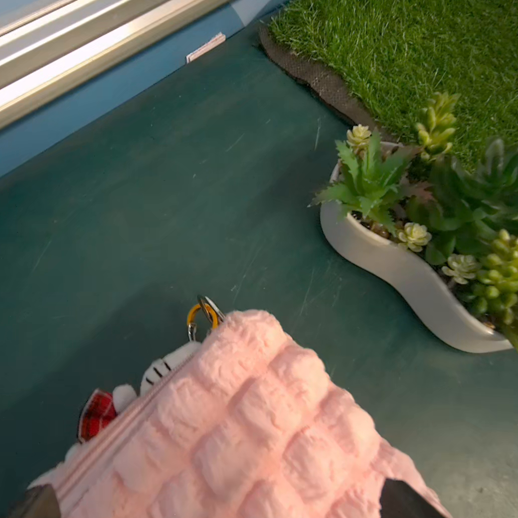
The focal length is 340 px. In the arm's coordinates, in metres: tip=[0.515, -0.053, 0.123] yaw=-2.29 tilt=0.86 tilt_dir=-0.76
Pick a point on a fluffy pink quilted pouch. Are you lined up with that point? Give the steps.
Fluffy pink quilted pouch: at (236, 473)
Spot straight below the gripper: (215, 473)
Error right in the picture ≈ 0.008 m
Error up in the picture ≈ -0.001 m
Picture right, in the arm's axes = (cos(yaw), sin(yaw)) = (cos(-2.29), sin(-2.29)) = (-0.659, -0.752)
Picture up, in the arm's axes = (-sin(yaw), cos(yaw)) = (0.752, -0.659)
Move = error right * picture right + error up * picture up = 0.008 * (-0.659, -0.752) + (-0.001) * (0.752, -0.659) = (-0.006, -0.005) m
New position = tip + move = (0.515, -0.053) + (-0.006, -0.005) = (0.509, -0.058) m
Length of the move = sqrt((-0.006)^2 + (-0.005)^2) = 0.008 m
Lined up (within 0.02 m)? 0.008 < 0.02, so yes
